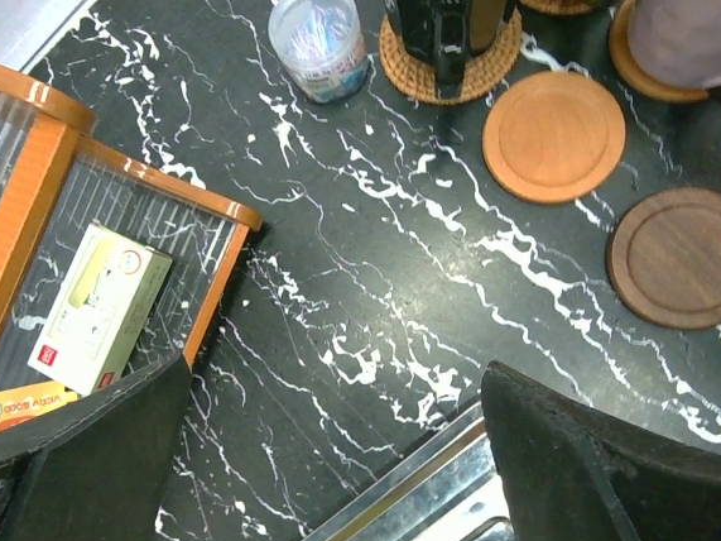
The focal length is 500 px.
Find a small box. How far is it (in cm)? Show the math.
Position in the image: (115, 277)
Edges: (66, 386), (131, 241)
Size in pixels = sqrt((131 - 66)^2 + (386 - 241)^2) = 159 px
Actual size: about 11.1 cm
Depth = focal length * actual size / size in pixels = 500 * 11.1 / 159 = 34.9 cm
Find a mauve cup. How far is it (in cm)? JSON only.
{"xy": [688, 43], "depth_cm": 27.2}
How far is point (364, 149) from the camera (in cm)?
35.9
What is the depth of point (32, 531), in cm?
7.5
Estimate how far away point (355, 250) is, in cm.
35.4
